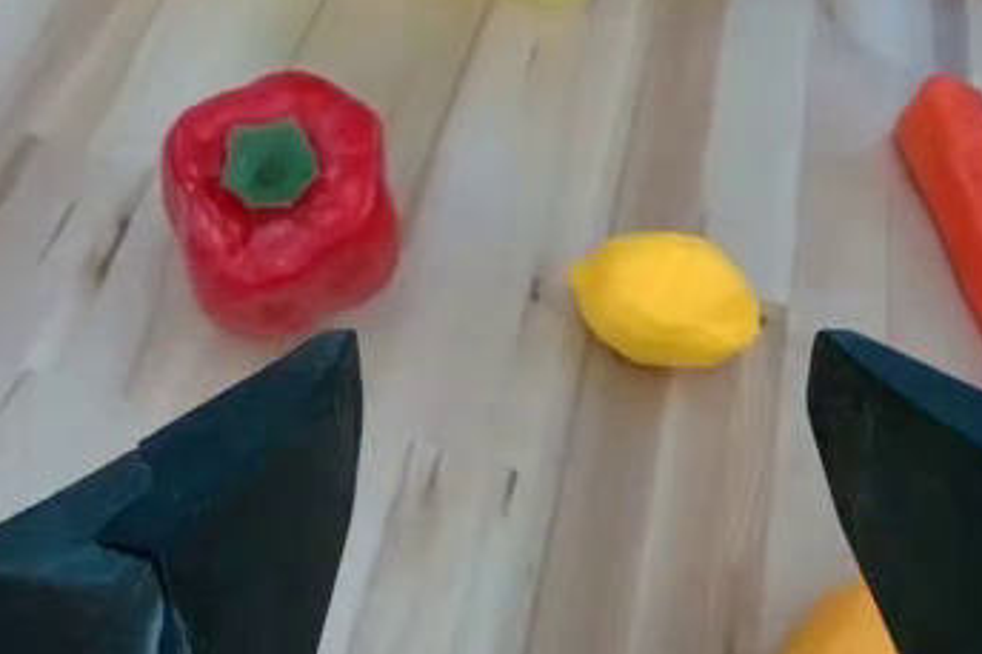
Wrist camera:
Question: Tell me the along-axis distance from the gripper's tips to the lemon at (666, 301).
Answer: 7.8 in.

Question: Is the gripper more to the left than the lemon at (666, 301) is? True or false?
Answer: True.

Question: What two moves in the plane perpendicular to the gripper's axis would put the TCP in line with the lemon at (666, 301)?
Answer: 1.8 in to the right and 3.2 in down.

